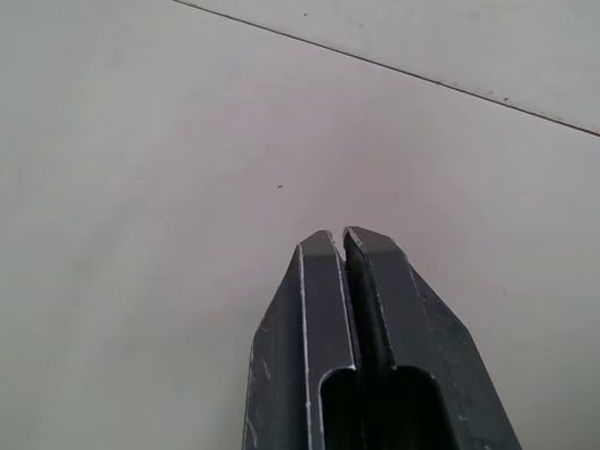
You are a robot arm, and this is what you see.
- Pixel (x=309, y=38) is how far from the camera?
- 6.7 in
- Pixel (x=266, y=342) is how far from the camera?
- 2.6 in
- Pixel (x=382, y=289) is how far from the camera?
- 2.7 in
